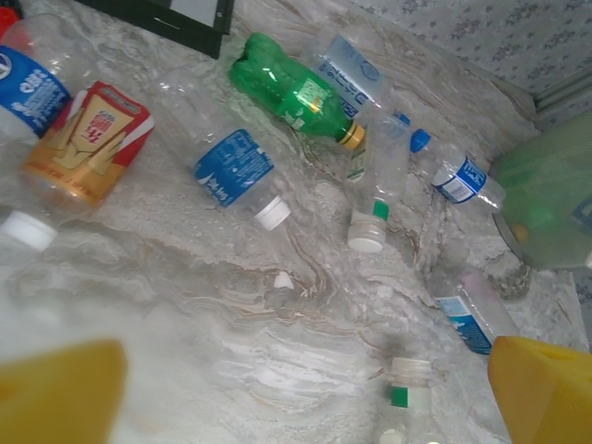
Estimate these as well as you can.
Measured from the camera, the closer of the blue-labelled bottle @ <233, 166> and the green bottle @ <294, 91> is the blue-labelled bottle.
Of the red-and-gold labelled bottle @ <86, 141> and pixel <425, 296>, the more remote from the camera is pixel <425, 296>.
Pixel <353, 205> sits 415 mm from the camera.
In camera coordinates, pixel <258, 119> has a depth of 408 mm.
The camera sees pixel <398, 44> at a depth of 574 mm.
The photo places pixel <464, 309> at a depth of 427 mm.
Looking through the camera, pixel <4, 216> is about 273 mm away.
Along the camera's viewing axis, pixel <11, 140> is 285 mm out.
